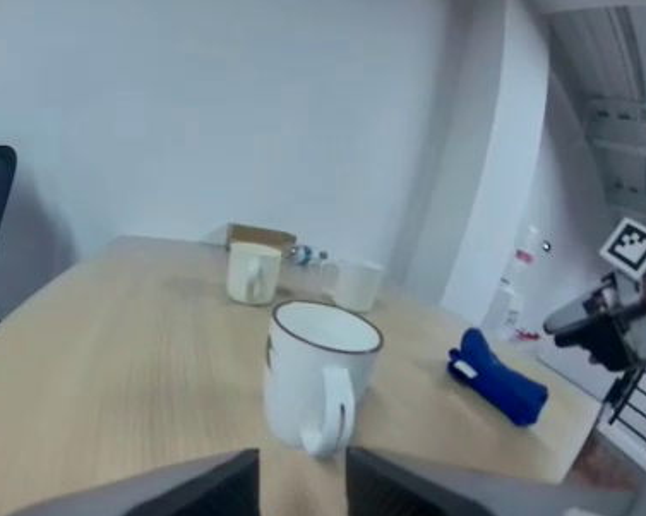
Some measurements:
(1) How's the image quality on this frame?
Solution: It's evenly lit but a bit soft and low-res, with washed-out whites.
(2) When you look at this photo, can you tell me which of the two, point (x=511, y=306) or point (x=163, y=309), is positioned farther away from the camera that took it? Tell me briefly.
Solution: Probably point (x=511, y=306).
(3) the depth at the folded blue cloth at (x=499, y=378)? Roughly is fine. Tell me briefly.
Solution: It's about 0.28 m away.
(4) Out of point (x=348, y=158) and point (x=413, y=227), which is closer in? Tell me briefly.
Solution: It looks like point (x=348, y=158) is nearer.
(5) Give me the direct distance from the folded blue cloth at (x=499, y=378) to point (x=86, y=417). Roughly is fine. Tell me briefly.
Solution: Approximately 0.44 m.
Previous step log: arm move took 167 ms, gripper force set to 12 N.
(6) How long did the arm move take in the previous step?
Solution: 167 ms
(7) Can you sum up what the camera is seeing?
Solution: A gripper is facing a light wood table with three pale mugs, a blue bundle and a few items at the back near a white wall.
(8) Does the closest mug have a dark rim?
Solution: Yes, the closest mug has a dark brown rim.
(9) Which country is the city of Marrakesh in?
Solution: Marrakesh is in Morocco.
